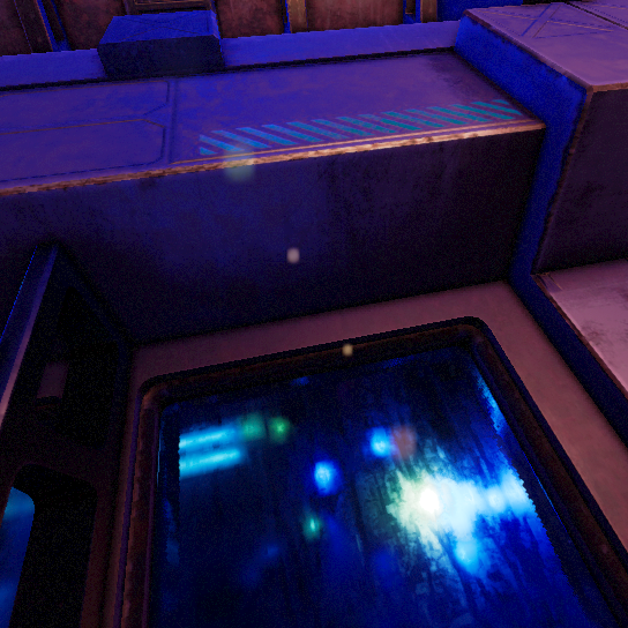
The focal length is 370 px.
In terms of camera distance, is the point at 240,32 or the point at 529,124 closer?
the point at 529,124

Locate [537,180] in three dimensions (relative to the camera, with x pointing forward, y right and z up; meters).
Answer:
(1.17, 0.73, 0.43)

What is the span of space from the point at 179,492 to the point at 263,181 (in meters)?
0.97

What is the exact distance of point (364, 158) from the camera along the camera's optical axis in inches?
41.6

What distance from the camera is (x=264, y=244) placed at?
1.16m

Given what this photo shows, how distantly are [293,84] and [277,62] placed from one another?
190 mm

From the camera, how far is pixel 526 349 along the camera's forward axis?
4.05 feet

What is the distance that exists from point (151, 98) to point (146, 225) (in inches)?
20.8

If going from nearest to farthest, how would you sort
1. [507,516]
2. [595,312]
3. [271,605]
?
[271,605] → [507,516] → [595,312]

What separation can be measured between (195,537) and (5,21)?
7.92 feet

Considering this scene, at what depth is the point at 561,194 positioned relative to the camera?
1.11 meters

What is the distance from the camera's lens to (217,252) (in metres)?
1.14

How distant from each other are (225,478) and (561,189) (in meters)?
1.37

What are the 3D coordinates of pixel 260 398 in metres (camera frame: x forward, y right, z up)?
(1.35, -0.19, -0.31)

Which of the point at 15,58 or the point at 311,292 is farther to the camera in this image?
the point at 15,58

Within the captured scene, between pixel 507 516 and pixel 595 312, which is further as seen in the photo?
pixel 595 312

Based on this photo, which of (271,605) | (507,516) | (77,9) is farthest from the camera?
(77,9)

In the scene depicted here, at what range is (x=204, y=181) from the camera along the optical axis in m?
1.02

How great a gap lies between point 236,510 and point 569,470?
97cm

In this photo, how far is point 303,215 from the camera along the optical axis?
1.12m

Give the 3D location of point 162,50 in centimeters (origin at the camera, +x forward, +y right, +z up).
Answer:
(131, -54, 94)

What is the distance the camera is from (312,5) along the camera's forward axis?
193 centimetres

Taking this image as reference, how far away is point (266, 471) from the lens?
3.92 ft
